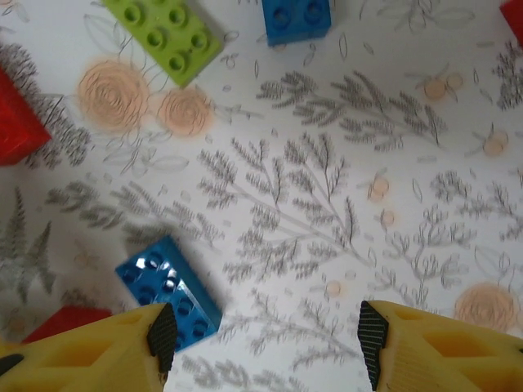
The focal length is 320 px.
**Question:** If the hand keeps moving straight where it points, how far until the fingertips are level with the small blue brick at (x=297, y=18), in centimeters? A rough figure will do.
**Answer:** 11 centimeters along the approach axis.

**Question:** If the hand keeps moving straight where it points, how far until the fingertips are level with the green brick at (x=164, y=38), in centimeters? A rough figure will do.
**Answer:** 11 centimeters along the approach axis.

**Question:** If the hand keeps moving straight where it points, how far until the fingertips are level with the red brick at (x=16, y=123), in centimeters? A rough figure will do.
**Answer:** 10 centimeters along the approach axis.

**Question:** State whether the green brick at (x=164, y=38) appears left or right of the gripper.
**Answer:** Pretty sure it's left.

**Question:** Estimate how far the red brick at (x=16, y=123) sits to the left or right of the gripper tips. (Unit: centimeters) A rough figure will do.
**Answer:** Something like 13 centimeters left.

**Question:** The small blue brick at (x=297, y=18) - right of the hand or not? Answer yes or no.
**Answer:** yes

